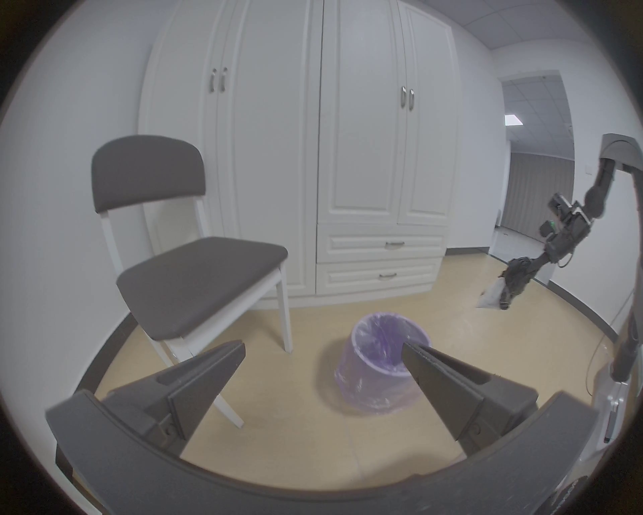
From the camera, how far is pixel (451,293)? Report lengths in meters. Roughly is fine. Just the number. 1.02
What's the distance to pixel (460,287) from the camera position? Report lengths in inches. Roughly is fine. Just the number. 43
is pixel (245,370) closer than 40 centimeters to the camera No.
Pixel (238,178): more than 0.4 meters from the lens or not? Yes.
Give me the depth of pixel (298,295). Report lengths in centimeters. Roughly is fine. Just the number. 88
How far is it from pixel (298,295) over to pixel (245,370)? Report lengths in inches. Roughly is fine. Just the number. 17
